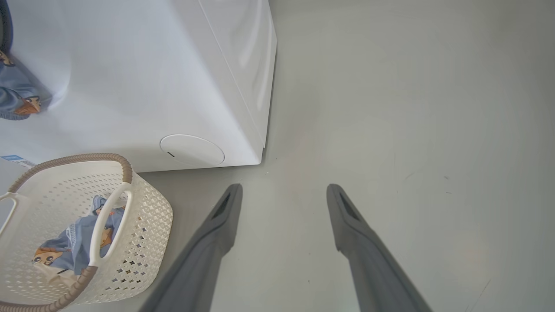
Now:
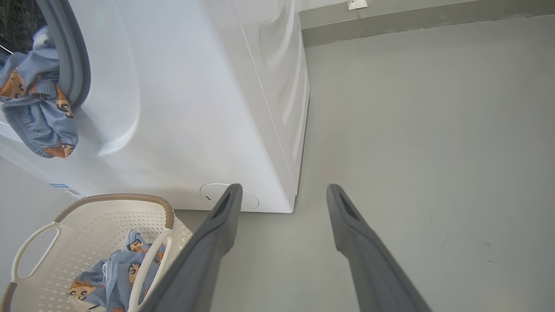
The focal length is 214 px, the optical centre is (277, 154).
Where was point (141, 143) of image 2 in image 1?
[82, 91]
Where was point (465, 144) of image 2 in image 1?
[429, 87]
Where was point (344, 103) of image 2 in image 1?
[313, 54]
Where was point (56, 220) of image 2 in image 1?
[11, 190]
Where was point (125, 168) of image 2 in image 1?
[74, 127]
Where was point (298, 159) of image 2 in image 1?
[264, 110]
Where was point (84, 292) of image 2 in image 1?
[49, 257]
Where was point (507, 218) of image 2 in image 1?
[464, 152]
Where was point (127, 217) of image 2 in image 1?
[89, 182]
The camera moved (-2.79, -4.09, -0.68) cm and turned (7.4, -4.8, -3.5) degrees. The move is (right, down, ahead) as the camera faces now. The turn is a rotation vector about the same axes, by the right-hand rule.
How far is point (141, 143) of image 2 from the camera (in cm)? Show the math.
Same point in image 1: (82, 91)
Lens distortion: too large to triangulate
Estimated depth ≈ 28.7 cm
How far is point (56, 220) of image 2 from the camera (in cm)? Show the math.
Same point in image 1: (11, 190)
Lens distortion: too large to triangulate
Estimated depth ≈ 38.0 cm
